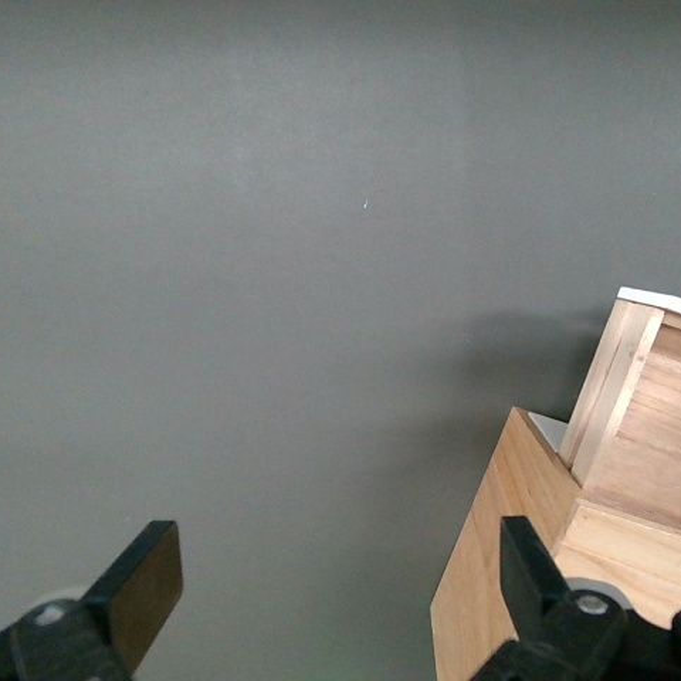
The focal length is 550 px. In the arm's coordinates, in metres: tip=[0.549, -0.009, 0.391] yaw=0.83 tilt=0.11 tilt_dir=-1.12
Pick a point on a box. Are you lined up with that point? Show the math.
Box: at (481, 568)
Spot straight below the gripper: (382, 333)
Gap right in the image: about 0.089 m
Gap up in the image: about -0.205 m
Image right, in the arm's axes = (cos(yaw), sin(yaw)) = (cos(0.83), sin(0.83)) = (0.675, 0.738)
Image up, in the arm's axes = (-sin(yaw), cos(yaw)) = (-0.738, 0.675)
Move = gap right * image right + gap up * image up = 0.089 * (0.675, 0.738) + (-0.205) * (-0.738, 0.675) = (0.211, -0.073) m
Goal = tip + move = (0.549, -0.009) + (0.211, -0.073) = (0.760, -0.082) m
Length of the move = sqrt(0.211^2 + (-0.073)^2) = 0.223 m
Lined up (within 0.02 m)? 0.223 >= 0.02, so no
